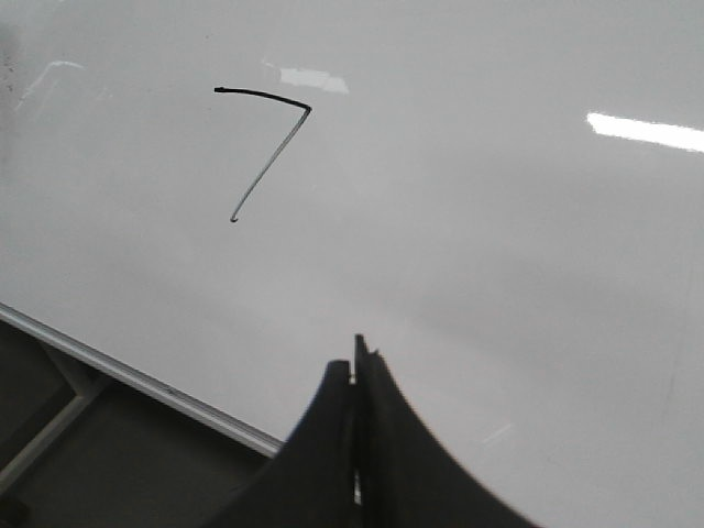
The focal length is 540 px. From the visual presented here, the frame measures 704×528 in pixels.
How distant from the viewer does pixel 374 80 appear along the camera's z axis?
1.178ft

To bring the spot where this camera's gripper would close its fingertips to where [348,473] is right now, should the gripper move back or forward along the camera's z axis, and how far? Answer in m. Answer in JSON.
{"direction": "back", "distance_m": 0.040}

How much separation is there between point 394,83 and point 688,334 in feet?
0.742

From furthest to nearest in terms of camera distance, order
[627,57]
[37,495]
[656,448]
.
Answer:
[37,495]
[656,448]
[627,57]

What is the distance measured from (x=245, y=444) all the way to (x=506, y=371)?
0.236 m

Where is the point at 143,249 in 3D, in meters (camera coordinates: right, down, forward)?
(-0.181, -0.002, 0.481)

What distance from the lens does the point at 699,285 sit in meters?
0.292

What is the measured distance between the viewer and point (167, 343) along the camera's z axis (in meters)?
0.487

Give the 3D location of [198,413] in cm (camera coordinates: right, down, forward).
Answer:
(-13.3, 14.3, 48.1)

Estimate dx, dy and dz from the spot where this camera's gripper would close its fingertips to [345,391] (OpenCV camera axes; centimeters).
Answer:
(-0.3, -0.7, -2.0)

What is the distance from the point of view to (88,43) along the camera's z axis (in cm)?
46.6

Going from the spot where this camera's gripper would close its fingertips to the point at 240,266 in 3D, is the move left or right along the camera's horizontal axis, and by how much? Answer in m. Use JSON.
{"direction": "left", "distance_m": 0.090}

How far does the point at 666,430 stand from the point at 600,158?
0.158 meters

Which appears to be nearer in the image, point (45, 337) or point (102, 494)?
point (45, 337)

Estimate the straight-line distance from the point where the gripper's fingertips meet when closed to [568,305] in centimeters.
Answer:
24.3

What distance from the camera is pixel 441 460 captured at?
7.6cm

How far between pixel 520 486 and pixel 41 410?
1.117 metres

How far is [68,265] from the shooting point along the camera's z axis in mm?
526

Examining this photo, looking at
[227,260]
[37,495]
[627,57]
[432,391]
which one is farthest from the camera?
[37,495]

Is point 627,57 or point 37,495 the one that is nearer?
point 627,57

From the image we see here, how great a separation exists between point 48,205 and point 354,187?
0.325 meters

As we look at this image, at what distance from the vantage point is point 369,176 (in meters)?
0.370

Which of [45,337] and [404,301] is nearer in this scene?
[404,301]

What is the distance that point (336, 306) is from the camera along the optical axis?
0.398 metres

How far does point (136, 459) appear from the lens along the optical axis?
1.168 m

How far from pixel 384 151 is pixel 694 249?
7.38 inches

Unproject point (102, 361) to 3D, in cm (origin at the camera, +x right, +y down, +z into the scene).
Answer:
(-23.7, 10.6, 52.5)
